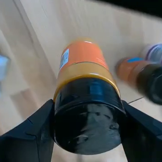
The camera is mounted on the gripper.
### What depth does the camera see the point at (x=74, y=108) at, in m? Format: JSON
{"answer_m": 0.074}

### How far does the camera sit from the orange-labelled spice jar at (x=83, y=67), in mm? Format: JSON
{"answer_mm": 99}

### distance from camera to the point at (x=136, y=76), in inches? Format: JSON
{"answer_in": 7.0}

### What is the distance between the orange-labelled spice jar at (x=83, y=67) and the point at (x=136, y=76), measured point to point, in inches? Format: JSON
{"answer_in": 4.0}

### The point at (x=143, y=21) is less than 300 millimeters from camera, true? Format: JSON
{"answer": true}

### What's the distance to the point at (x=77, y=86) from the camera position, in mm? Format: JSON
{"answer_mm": 85}

